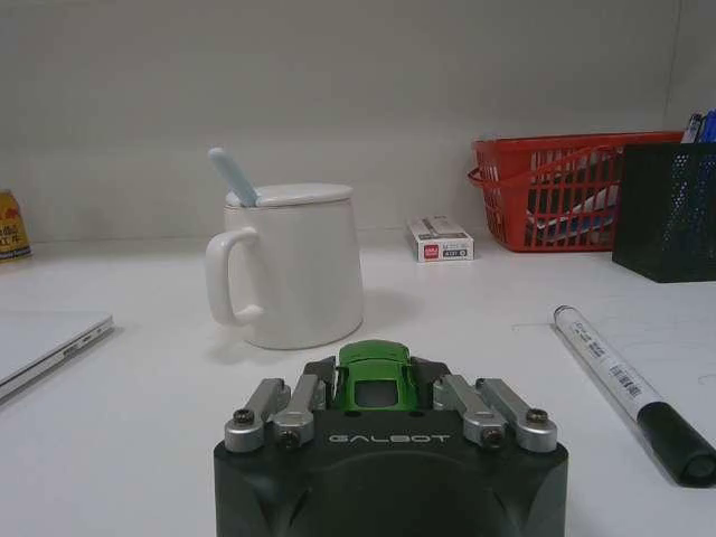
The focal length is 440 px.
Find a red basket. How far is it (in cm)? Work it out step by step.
Position in the image: (550, 187)
Edges: (574, 135), (579, 250)
Size in the image = √((579 - 574)² + (250 - 135)²) = 115 px
Physical size ≈ 11.9 cm
Depth = focal length × physical size / size in the image = 440 × 11.9 / 115 = 45.5 cm
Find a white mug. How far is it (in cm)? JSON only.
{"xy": [297, 239], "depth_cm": 25.8}
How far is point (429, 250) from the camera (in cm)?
45.1
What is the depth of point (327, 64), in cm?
57.9
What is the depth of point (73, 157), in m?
0.65
